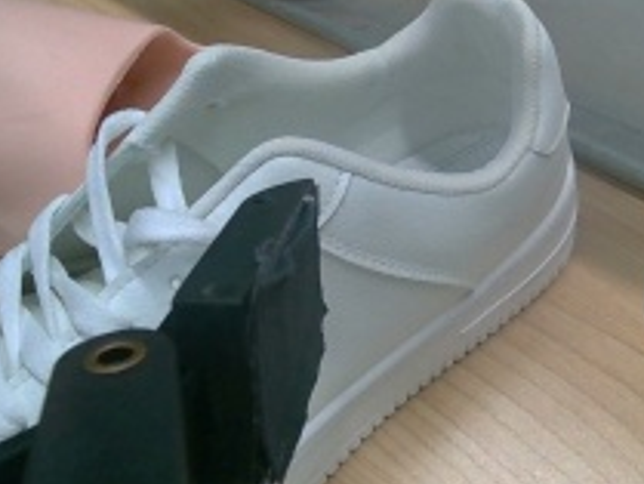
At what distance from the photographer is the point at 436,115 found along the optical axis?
0.247 meters

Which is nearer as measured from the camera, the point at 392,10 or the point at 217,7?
the point at 392,10

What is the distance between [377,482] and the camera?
21.4 cm

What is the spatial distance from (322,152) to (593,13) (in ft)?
0.804

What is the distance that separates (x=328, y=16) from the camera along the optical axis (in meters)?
0.370

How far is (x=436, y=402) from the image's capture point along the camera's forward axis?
0.739 ft

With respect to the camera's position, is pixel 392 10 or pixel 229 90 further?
pixel 392 10

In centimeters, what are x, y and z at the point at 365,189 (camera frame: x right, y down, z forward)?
(1.1, -1.3, 16.7)

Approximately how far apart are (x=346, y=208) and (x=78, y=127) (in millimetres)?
142

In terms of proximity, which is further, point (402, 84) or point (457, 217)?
point (402, 84)

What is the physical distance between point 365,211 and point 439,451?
0.301 ft

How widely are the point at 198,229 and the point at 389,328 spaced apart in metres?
0.062

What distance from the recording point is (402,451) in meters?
0.218

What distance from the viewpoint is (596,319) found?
230mm

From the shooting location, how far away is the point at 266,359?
7.7 cm

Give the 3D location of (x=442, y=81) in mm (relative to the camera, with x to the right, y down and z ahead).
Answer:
(43, -57, 234)

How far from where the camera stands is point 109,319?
170mm

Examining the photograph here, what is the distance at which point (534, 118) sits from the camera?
187 millimetres

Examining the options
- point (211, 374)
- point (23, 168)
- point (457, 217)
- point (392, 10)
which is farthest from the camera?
point (392, 10)

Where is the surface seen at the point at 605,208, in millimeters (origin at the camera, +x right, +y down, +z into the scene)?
(115, -13, 259)

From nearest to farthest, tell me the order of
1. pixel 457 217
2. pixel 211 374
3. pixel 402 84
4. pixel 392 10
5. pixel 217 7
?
pixel 211 374
pixel 457 217
pixel 402 84
pixel 392 10
pixel 217 7
